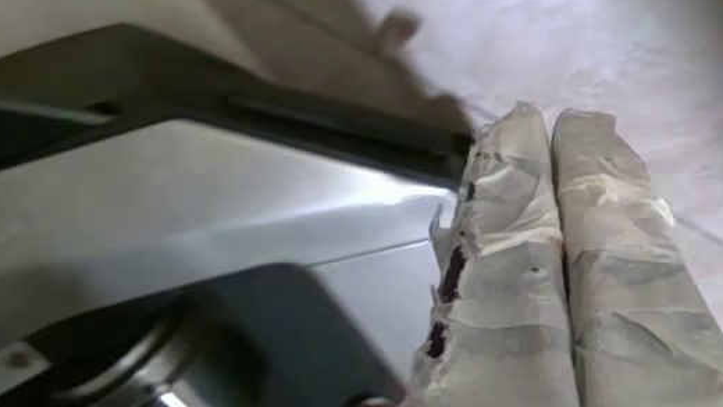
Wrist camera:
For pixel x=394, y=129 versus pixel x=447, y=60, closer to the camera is pixel x=394, y=129.
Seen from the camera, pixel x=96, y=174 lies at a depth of 463 millimeters.
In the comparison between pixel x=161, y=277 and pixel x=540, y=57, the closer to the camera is pixel x=161, y=277.
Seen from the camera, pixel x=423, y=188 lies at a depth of 464 millimeters.
